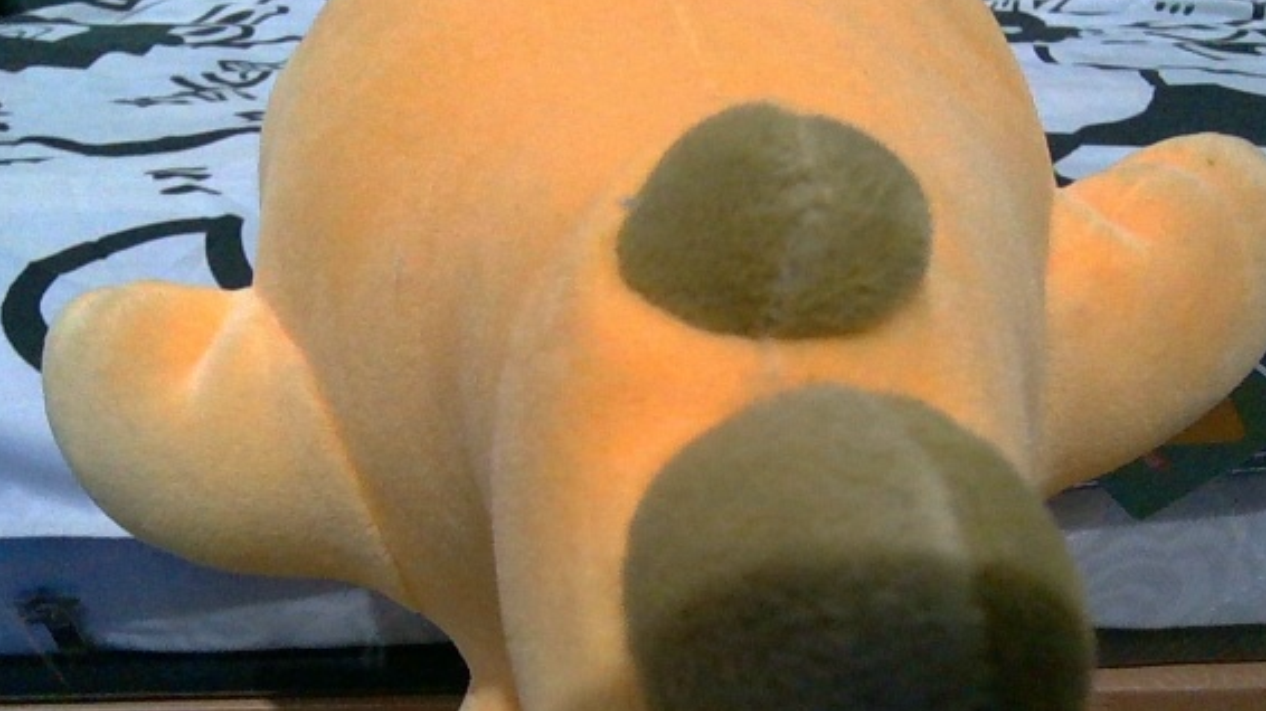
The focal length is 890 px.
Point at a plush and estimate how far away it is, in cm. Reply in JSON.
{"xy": [683, 332], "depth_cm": 6.1}
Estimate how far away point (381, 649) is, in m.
0.252
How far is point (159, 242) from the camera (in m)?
0.244
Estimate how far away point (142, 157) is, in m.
0.325
